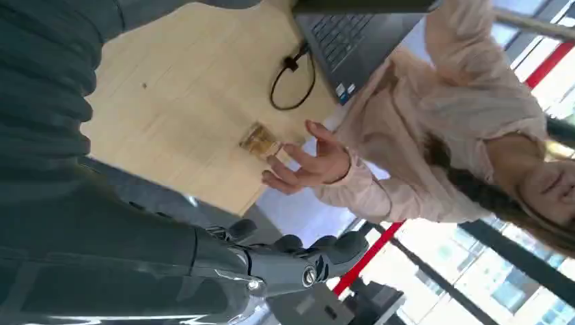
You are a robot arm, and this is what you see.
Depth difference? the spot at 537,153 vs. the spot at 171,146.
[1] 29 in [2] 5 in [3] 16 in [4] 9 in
4

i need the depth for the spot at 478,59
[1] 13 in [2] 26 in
2

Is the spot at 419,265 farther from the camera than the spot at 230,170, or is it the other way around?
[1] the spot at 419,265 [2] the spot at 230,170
1

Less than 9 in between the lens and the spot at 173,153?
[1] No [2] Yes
1

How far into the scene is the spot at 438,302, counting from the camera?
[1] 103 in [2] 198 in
1

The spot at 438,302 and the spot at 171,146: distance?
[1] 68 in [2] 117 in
2

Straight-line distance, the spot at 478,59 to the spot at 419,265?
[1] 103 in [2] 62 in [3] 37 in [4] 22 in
1

